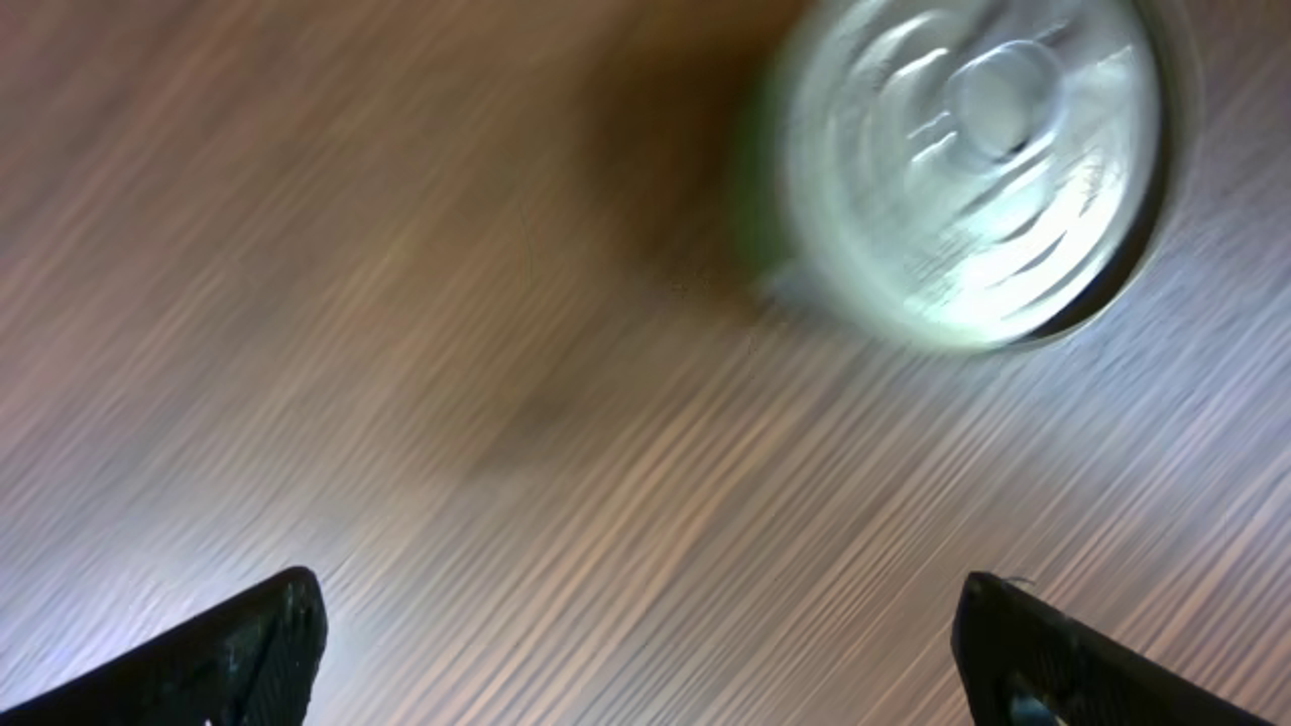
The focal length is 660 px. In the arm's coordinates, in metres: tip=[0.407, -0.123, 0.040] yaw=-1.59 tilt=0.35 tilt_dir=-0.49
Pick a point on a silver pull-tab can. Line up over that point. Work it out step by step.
Silver pull-tab can: at (965, 142)
Where the gripper would land: (603, 492)
Error right in the picture: about 0.064 m
Error up in the picture: about 0.071 m
Picture right, in the arm's axes = (cos(yaw), sin(yaw)) = (cos(-1.59), sin(-1.59)) = (-0.019, -1.000)
Picture up, in the arm's axes = (-sin(yaw), cos(yaw)) = (1.000, -0.019)
Move = error right * picture right + error up * picture up = 0.064 * (-0.019, -1.000) + 0.071 * (1.000, -0.019) = (0.070, -0.065) m
New position = tip + move = (0.407, -0.123) + (0.070, -0.065) = (0.477, -0.188) m
Length of the move = sqrt(0.070^2 + (-0.065)^2) = 0.096 m
Lined up before the move (within 0.02 m)? 0.096 >= 0.02, so no
